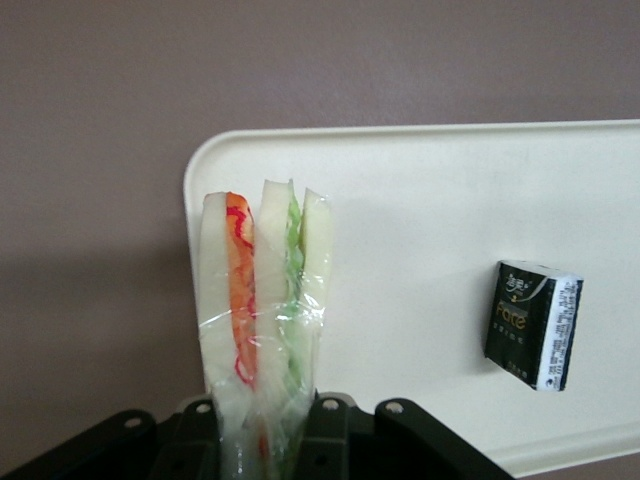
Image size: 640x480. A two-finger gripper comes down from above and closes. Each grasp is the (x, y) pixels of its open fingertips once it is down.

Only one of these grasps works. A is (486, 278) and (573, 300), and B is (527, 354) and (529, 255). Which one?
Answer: A

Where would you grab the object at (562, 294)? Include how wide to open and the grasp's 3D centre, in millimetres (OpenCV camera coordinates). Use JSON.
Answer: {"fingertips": [[501, 377], [550, 258]], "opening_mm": 87, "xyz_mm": [136, 49, 259]}

